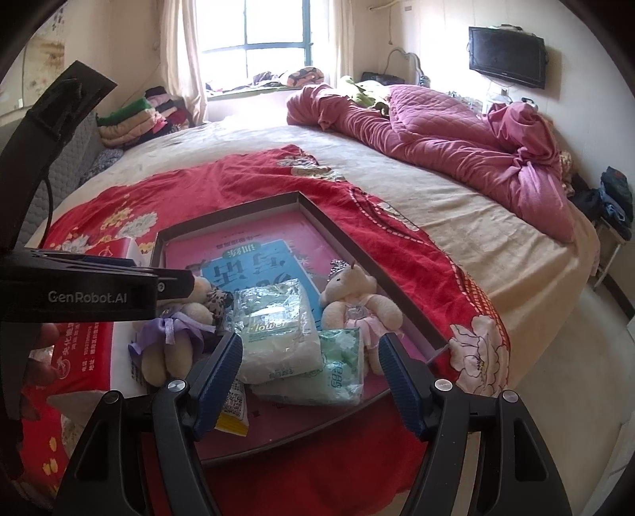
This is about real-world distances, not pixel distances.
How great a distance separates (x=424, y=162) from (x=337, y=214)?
0.380 m

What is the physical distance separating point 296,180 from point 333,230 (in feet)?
0.590

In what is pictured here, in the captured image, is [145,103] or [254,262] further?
[145,103]

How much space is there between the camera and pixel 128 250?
7.68 inches

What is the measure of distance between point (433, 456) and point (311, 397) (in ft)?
0.358

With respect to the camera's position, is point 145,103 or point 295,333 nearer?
point 295,333

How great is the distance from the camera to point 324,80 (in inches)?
94.36

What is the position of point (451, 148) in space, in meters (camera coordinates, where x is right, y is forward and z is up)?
(0.351, 0.493, 0.312)

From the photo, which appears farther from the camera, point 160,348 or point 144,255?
point 144,255

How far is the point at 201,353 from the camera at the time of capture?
0.491ft

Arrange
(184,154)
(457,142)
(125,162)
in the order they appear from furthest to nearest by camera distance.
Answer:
(125,162)
(184,154)
(457,142)

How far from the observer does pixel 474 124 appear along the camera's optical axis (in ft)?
1.827

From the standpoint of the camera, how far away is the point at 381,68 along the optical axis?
2363 mm

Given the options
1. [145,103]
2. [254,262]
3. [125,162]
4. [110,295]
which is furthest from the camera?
[145,103]

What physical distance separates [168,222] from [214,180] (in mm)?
175

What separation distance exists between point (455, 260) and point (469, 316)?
0.341 ft

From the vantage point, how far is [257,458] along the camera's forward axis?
5.27 inches

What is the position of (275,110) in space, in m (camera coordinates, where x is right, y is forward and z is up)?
(-0.451, 2.459, 1.932)

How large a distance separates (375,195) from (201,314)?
0.372 metres

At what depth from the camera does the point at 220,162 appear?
22.93 inches

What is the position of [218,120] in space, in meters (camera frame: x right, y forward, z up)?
(-1.089, 2.288, 1.745)

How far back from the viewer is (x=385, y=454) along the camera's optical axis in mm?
136

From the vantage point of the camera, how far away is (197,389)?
2.79 inches
